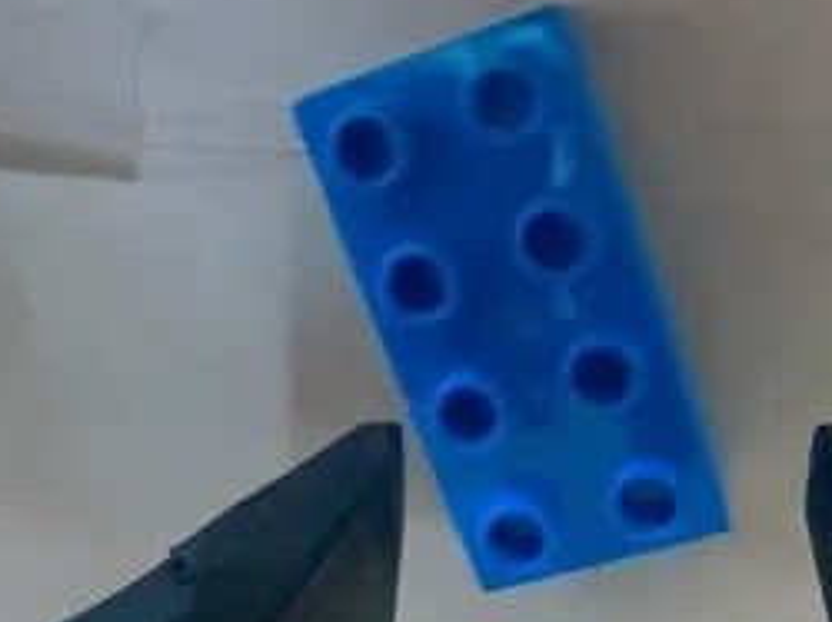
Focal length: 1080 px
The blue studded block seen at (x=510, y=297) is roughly 31 mm across.
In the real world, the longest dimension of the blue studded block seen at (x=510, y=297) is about 62 mm.
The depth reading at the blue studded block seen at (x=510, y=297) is 120 mm.
